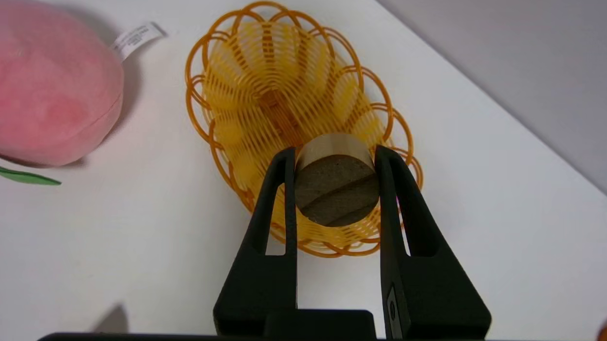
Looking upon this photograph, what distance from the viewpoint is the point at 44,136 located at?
192mm

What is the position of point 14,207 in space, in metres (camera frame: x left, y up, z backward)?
(0.223, -0.029, -0.243)

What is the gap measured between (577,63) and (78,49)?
14.96 inches

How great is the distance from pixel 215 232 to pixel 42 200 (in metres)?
0.14

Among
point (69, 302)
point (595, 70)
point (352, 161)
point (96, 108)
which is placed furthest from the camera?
point (595, 70)

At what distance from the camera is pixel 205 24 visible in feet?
0.88

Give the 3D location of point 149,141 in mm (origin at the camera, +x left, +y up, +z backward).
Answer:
(123, 23, -251)

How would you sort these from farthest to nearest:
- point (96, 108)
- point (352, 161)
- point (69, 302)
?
1. point (69, 302)
2. point (96, 108)
3. point (352, 161)

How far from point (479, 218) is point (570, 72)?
5.71 inches

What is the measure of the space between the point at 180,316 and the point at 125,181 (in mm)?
113

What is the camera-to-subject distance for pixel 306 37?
0.23m

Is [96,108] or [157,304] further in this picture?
[157,304]

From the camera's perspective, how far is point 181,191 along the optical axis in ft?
0.81

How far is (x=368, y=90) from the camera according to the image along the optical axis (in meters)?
0.26

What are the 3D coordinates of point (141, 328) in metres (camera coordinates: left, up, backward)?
(0.122, -0.119, -0.236)

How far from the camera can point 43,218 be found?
242mm

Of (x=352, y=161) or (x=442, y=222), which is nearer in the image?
(x=352, y=161)

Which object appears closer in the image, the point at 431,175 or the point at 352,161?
the point at 352,161

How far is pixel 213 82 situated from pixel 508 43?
0.24m

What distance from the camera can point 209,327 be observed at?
236 mm

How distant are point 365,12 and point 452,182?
6.54 inches

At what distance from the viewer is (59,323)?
0.766 ft

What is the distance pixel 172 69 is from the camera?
0.26 m
